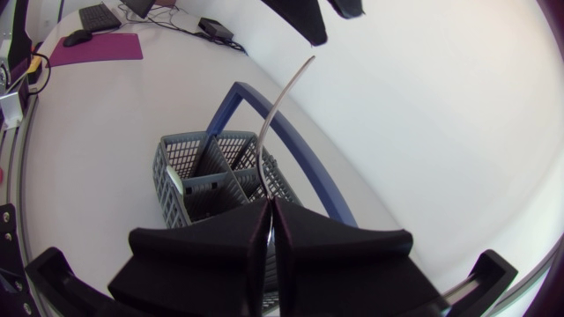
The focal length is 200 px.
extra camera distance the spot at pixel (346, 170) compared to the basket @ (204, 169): 38 cm.
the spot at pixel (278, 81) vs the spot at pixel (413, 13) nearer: The spot at pixel (413, 13).
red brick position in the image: Not in frame.
